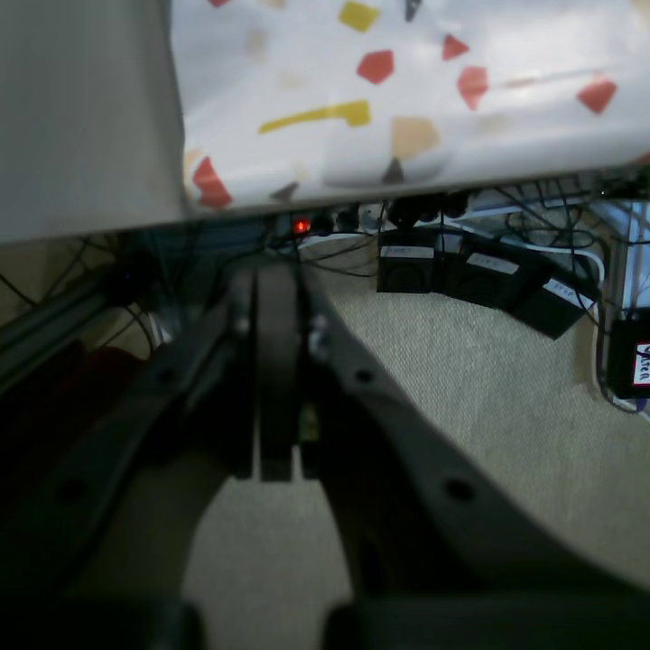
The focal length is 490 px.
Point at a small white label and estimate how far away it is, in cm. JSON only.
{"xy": [499, 264], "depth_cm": 80.2}
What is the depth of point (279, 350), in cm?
9.7
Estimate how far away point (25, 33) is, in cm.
15.1
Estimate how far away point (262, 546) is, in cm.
117.1
